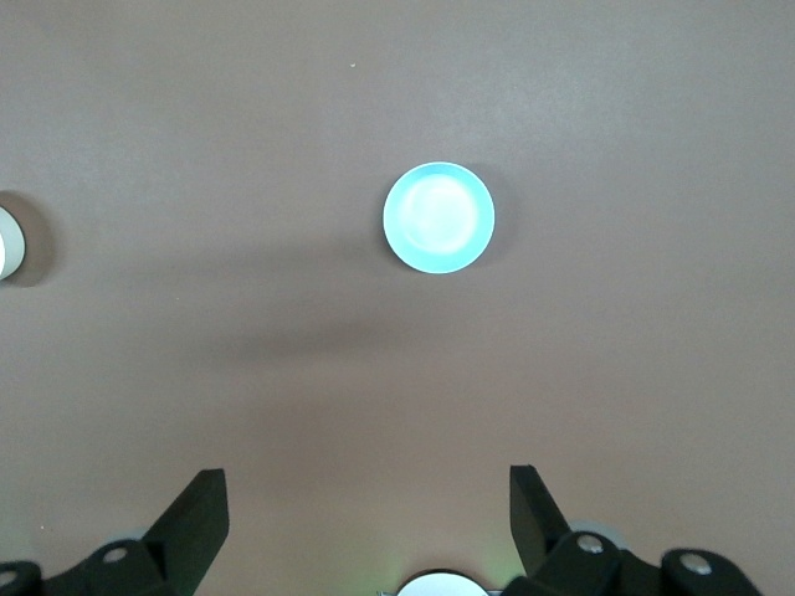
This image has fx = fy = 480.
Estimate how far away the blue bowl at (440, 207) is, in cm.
53.7
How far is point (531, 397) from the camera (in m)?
0.615
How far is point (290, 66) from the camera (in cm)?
52.6
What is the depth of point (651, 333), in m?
0.582
